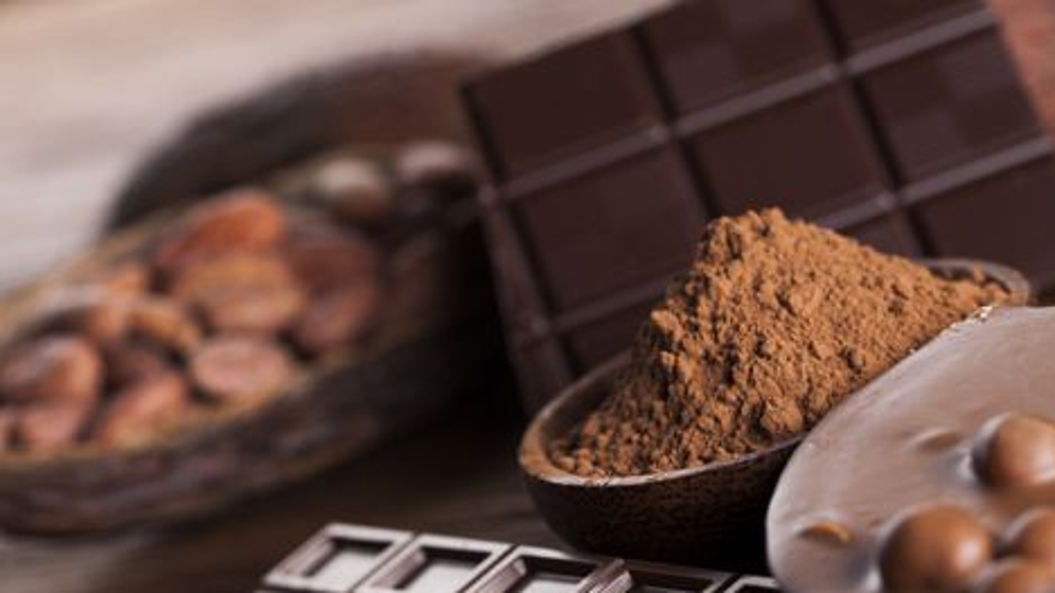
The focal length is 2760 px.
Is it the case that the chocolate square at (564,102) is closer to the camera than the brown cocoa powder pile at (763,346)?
No.
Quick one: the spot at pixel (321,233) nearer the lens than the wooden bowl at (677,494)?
No.
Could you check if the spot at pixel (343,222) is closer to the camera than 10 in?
No.
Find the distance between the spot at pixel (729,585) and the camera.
Close to 474 mm.
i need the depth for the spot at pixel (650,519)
479 mm, roughly.
